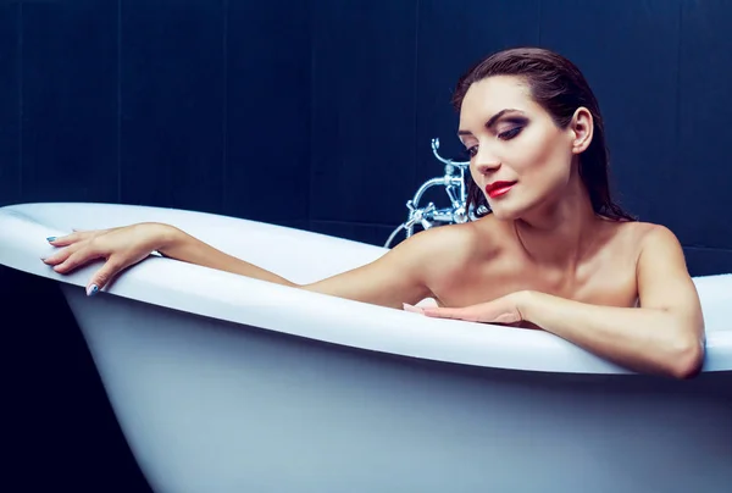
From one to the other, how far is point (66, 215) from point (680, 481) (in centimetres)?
131

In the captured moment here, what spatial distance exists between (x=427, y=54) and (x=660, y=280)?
1814mm

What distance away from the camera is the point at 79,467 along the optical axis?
2.14 metres

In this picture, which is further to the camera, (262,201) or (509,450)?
(262,201)

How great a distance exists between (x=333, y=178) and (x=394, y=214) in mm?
284

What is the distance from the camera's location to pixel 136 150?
246 centimetres

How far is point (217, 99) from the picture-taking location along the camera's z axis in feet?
9.06

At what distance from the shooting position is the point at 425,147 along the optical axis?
2918 millimetres

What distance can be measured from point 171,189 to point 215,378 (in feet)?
4.57

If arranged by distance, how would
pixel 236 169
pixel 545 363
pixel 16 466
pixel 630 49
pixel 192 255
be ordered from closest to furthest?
1. pixel 545 363
2. pixel 192 255
3. pixel 16 466
4. pixel 630 49
5. pixel 236 169

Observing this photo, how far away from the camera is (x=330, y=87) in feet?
10.4

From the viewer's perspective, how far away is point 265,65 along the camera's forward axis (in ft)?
9.75

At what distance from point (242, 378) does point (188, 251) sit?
231 millimetres

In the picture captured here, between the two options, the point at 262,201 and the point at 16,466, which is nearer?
the point at 16,466

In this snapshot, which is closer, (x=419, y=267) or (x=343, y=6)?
(x=419, y=267)

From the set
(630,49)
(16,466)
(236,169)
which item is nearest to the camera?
(16,466)

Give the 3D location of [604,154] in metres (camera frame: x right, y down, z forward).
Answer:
(0.36, -0.14, 1.42)

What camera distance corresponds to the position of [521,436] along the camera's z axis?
117cm

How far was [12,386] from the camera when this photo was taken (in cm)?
202

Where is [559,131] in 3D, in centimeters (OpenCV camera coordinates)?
(27, -16, 131)

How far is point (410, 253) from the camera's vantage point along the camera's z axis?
1.42 meters

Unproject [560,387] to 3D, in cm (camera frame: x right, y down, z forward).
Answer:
(23, 17, 112)

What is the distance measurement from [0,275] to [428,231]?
3.42 feet
